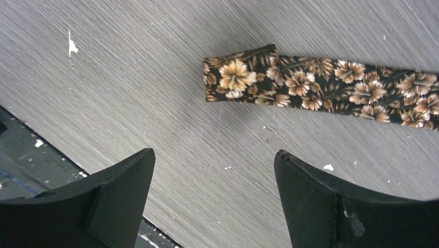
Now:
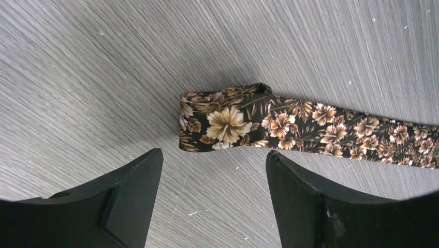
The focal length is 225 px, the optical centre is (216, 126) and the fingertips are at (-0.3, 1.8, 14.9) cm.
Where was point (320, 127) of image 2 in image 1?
[347, 85]
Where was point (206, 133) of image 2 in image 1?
[219, 83]
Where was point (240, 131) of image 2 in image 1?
[246, 80]
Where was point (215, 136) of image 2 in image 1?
[226, 86]
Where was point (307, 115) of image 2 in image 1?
[328, 74]
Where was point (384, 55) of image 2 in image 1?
[429, 1]
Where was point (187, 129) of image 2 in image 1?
[207, 83]
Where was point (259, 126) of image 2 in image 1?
[264, 77]
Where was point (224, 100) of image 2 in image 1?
[230, 56]
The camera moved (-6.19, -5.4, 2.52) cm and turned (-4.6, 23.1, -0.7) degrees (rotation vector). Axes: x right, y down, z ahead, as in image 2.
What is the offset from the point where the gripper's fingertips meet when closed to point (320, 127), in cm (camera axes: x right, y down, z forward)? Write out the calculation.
In image 1: (347, 85)
Lens distortion: small
Without the rotation = (347, 85) rotated by (4.6, -23.1, 0.7) degrees = (246, 73)
Disparity in x = 246 − 320 = -74 px
Pixels from centre = 246 − 216 = 30 px
Depth = (focal length × move right − pixels from centre × move ahead) / disparity = (225 × (-6.19) − 30 × 2.52) / (-74) = (-1392.75 − 75.6) / (-74) = -1468.35 / (-74) = 19.8 cm
Right of the camera = (x − centre x) × depth / focal length = (320 − 216) × 19.8 / 225 = 9.2 cm
Down from the camera = (y − centre y) × depth / focal length = (127 − 126) × 19.8 / 225 = 0.1 cm
From the fingertips = (right, down, depth) − fingertips = (9.2, 0.1, 19.8) − (-0.3, 1.8, 14.9) = (9.5, -1.7, 4.9) cm
Is that point where the fingertips would close? no
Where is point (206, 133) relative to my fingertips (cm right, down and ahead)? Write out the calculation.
In image 1: (219, 83)
Lens distortion: small
Without the rotation = (219, 83) rotated by (4.6, -23.1, 0.7) degrees = (123, 59)
Disparity in x = 123 − 206 = -83 px
Pixels from centre = 123 − 216 = -93 px
Depth = (focal length × move right − pixels from centre × move ahead) / disparity = (225 × (-6.19) − (-93) × 2.52) / (-83) = (-1392.75 − (-234.36)) / (-83) = -1158.39 / (-83) = 14.0 cm
Right of the camera = (x − centre x) × depth / focal length = (206 − 216) × 14.0 / 225 = -0.6 cm
Down from the camera = (y − centre y) × depth / focal length = (133 − 126) × 14.0 / 225 = 0.4 cm
From the fingertips = (right, down, depth) − fingertips = (-0.6, 0.4, 14.0) − (-0.3, 1.8, 14.9) = (-0.3, -1.4, -0.9) cm
Is that point where the fingertips would close? maybe
